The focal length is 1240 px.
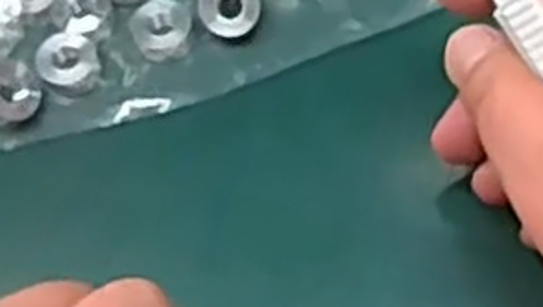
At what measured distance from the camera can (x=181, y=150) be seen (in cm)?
36.4

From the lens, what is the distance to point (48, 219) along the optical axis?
0.367 meters

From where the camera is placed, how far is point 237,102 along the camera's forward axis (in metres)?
0.367

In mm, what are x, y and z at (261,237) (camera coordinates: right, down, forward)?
(-3, 23, 344)

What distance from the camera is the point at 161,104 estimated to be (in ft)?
1.219

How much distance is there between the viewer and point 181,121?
368 millimetres

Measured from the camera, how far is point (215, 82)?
1.224 feet

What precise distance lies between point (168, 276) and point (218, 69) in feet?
0.225

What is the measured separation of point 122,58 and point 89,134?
0.089ft

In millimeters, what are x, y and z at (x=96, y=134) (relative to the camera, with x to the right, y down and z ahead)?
(-51, -6, 373)

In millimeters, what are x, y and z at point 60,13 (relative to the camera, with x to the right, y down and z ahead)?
(-64, -43, 391)

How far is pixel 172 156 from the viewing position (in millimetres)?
364

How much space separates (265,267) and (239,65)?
0.223 ft

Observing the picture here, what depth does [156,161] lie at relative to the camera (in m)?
0.364

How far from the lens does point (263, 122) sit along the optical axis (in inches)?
14.24

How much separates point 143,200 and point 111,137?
0.078ft
